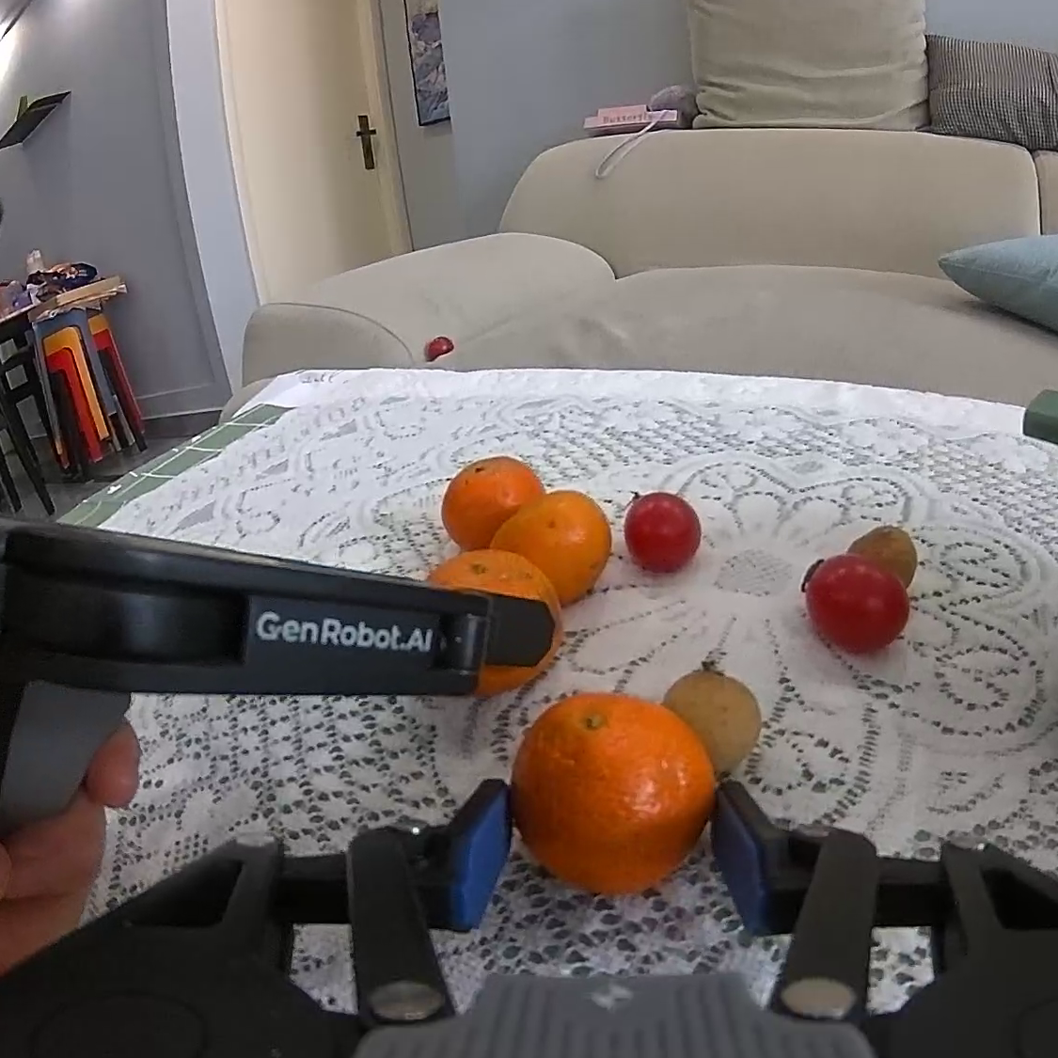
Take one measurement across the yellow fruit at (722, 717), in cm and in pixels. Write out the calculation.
Actual span ≈ 2.6 cm
Edge pixels: (688, 674), (750, 752)
Span in the image = √((750 - 688)² + (752 - 674)²) = 100 px
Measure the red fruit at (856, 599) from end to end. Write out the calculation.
Actual span ≈ 2.9 cm
Edge pixels: (834, 645), (874, 564)
Span in the image = √((874 - 834)² + (645 - 564)²) = 90 px
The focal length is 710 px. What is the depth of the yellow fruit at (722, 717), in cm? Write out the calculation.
Depth = focal length × actual span / span in the image = 710 × 2.6 / 100 = 18.5 cm
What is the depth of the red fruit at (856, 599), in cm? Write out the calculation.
Depth = focal length × actual span / span in the image = 710 × 2.9 / 90 = 22.9 cm
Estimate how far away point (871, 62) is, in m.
0.887
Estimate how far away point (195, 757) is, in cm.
20.6
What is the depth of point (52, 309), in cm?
167.8
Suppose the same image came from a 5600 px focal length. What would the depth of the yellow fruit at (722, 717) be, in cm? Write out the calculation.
Depth = focal length × actual span / span in the image = 5600 × 2.6 / 100 = 145.6 cm
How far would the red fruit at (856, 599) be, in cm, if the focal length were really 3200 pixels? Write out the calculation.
Depth = focal length × actual span / span in the image = 3200 × 2.9 / 90 = 103.1 cm
